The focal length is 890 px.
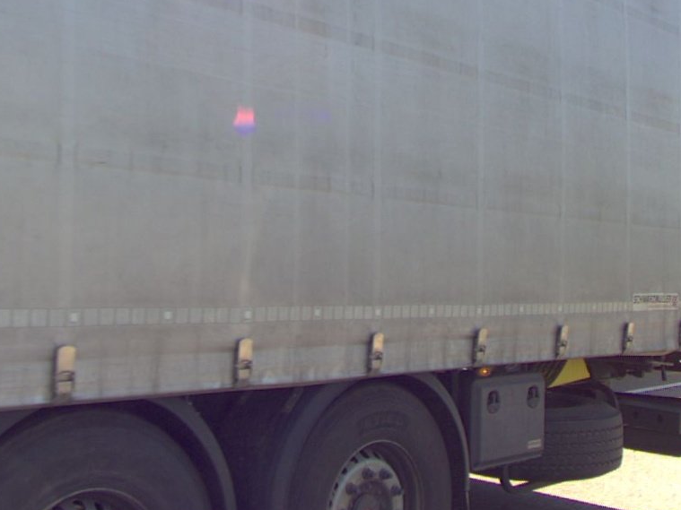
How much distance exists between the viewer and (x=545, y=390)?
588cm

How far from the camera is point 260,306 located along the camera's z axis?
2.88 meters

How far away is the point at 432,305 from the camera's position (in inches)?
137

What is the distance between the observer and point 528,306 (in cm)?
407

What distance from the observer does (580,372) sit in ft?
17.5

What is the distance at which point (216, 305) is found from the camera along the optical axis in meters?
2.72

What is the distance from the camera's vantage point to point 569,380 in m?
5.40

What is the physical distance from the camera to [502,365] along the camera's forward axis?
4482mm

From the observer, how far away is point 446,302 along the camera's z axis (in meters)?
3.56

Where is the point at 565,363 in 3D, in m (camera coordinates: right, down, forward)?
(1.33, 0.63, 5.51)
